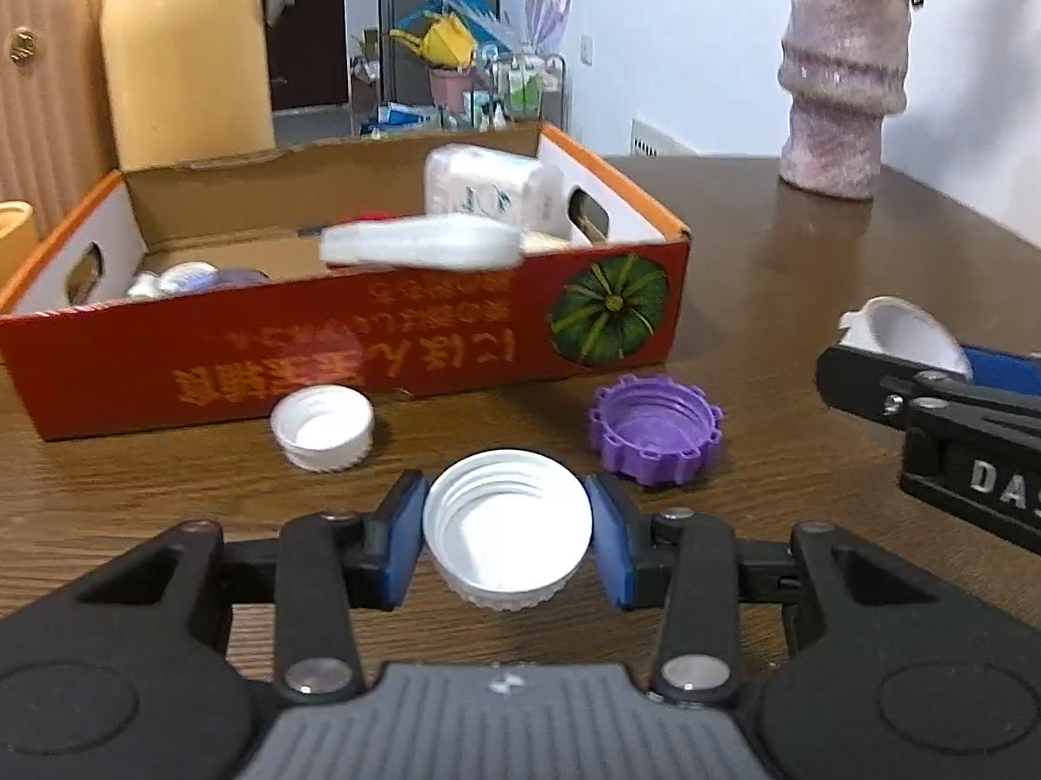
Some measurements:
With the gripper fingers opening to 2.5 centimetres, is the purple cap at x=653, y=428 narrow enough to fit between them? no
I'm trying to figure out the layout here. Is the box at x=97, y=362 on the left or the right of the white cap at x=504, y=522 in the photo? left
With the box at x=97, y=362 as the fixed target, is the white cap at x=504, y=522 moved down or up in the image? up
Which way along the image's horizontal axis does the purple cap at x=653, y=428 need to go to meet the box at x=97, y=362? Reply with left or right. left
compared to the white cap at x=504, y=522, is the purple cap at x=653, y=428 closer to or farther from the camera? farther
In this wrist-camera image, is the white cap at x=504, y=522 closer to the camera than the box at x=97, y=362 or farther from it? closer
